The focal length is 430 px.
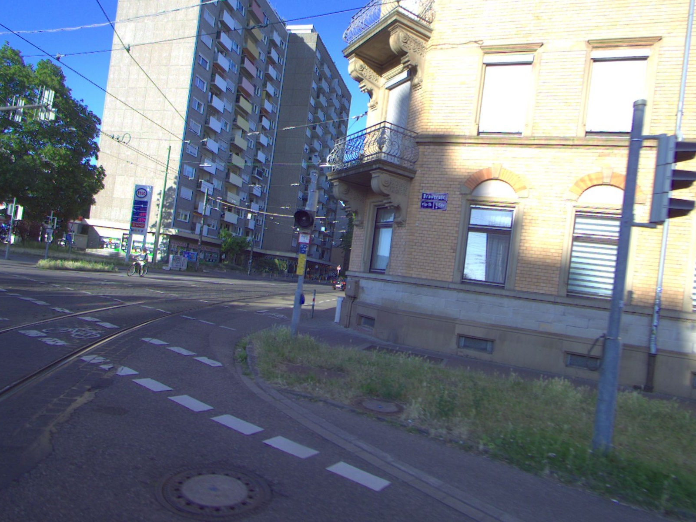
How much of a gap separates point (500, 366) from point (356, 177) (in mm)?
5860

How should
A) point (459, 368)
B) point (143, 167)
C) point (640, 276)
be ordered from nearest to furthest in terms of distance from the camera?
point (459, 368)
point (640, 276)
point (143, 167)

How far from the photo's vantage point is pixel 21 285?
13600 mm

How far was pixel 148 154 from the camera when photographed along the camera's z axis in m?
53.9

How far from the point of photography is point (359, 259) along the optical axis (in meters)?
12.8

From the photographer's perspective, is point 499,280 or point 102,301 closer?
point 499,280

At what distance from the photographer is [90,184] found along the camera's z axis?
38.8m

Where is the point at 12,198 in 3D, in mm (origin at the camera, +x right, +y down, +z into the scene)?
(-25954, -4633, 32856)

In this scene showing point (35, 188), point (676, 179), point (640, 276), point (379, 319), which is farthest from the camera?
point (35, 188)

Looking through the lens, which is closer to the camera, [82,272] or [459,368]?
[459,368]

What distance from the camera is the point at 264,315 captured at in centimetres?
1441

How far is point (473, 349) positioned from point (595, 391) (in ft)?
8.88

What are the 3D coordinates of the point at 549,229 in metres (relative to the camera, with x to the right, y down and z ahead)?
(4.63, -0.68, 9.98)

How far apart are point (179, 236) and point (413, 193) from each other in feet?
153

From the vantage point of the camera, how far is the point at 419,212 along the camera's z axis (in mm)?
10931

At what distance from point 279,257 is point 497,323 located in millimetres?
67052

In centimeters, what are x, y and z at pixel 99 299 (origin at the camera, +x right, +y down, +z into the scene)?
(-731, 109, 1244)

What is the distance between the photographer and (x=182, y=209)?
54.3 meters

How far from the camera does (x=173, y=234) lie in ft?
169

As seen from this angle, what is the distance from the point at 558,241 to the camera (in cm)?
989

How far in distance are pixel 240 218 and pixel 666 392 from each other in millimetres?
64984

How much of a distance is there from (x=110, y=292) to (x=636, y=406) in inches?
605

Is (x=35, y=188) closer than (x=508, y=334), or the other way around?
(x=508, y=334)
